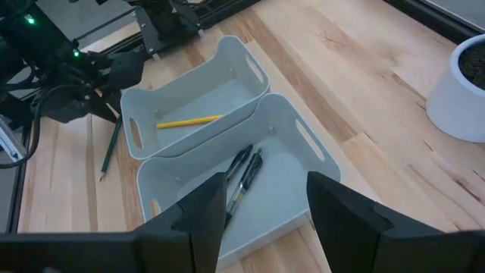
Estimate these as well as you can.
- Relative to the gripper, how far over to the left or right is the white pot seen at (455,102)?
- Right: 21.7 centimeters.
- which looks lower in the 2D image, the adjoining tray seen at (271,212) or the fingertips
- The adjoining tray seen at (271,212).
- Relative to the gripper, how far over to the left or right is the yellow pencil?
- Left: 10.4 centimeters.
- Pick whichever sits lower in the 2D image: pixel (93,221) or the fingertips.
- Pixel (93,221).
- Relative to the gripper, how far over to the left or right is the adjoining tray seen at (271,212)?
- Right: 2.4 centimeters.
